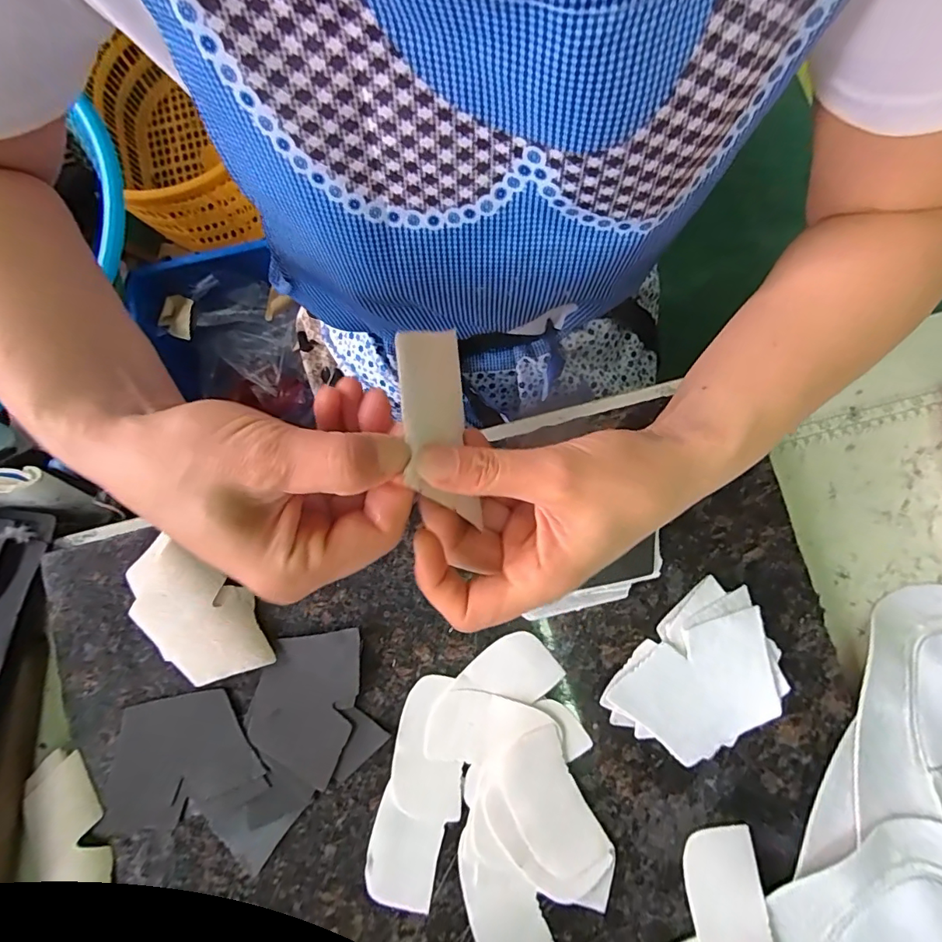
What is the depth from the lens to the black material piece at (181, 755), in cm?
30.8
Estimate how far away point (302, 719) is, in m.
0.31
